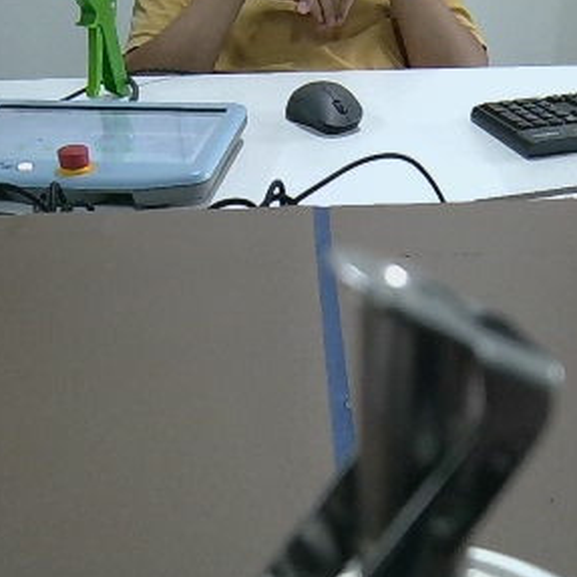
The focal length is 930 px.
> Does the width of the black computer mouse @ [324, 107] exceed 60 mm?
Yes
